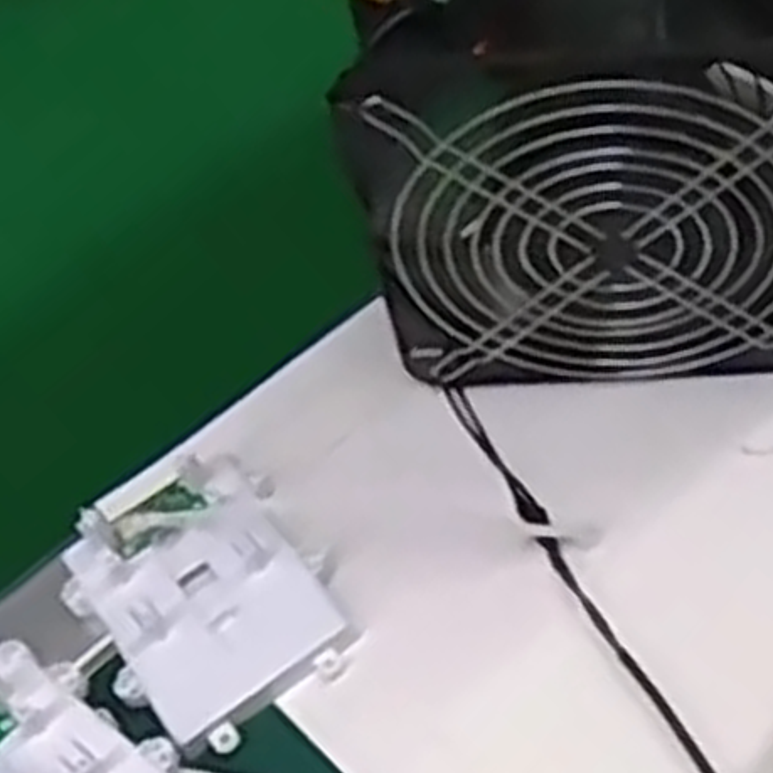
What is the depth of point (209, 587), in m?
0.410
